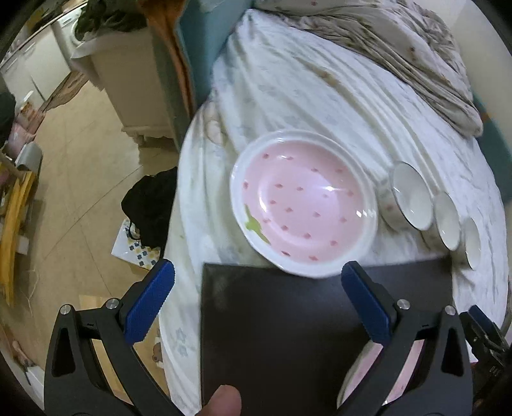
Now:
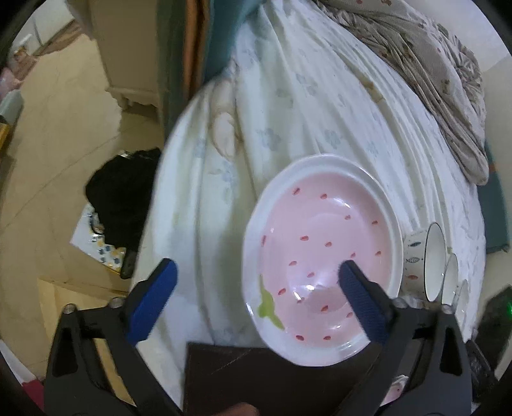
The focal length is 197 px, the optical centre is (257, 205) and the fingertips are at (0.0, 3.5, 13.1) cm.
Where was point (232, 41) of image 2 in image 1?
[210, 75]
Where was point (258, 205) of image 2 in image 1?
[238, 164]
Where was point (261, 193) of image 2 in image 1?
[238, 158]
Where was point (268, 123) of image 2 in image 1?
[242, 121]
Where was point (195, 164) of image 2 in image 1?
[199, 151]
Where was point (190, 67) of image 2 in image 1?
[187, 99]
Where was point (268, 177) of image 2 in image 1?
[243, 149]
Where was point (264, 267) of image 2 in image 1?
[248, 202]
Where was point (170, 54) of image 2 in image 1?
[172, 93]
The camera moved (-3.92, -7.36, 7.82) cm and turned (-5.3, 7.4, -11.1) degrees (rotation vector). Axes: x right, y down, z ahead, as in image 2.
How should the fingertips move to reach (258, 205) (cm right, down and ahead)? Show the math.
In image 1: (238, 164)
Lens distortion: small
With the camera's turn undone = (238, 164) rotated by (5.3, -7.4, 11.1) degrees = (222, 138)
Shift in y = 138 - 205 = -67 px
Pixels from centre = 138 - 205 = -67 px
Depth = (focal length · move down - pixels from centre · move ahead) / shift = (197 · (-7.36) - (-67) · 7.82) / (-67) = (-1449.92 - (-523.94)) / (-67) = -925.98 / (-67) = 13.8 cm
Right of the camera = (x - centre x) · depth / focal length = (258 - 257) · 13.8 / 197 = 0.1 cm
Down from the camera = (y - centre y) · depth / focal length = (205 - 205) · 13.8 / 197 = 0.0 cm
From the fingertips = (right, down, depth) - fingertips = (0.1, 0.0, 13.8) - (0.0, 3.5, 13.1) = (0.1, -3.5, 0.7) cm
Between the fingers? no
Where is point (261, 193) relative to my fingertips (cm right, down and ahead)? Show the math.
In image 1: (238, 158)
Lens distortion: small
With the camera's turn undone = (238, 158) rotated by (5.3, -7.4, 11.1) degrees = (223, 132)
Shift in y = 132 - 193 = -61 px
Pixels from centre = 132 - 205 = -73 px
Depth = (focal length · move down - pixels from centre · move ahead) / shift = (197 · (-7.36) - (-73) · 7.82) / (-61) = (-1449.92 - (-570.86)) / (-61) = -879.06 / (-61) = 14.4 cm
Right of the camera = (x - centre x) · depth / focal length = (261 - 257) · 14.4 / 197 = 0.3 cm
Down from the camera = (y - centre y) · depth / focal length = (193 - 205) · 14.4 / 197 = -0.9 cm
From the fingertips = (right, down, depth) - fingertips = (0.3, -0.9, 14.4) - (0.0, 3.5, 13.1) = (0.3, -4.4, 1.3) cm
Between the fingers? no
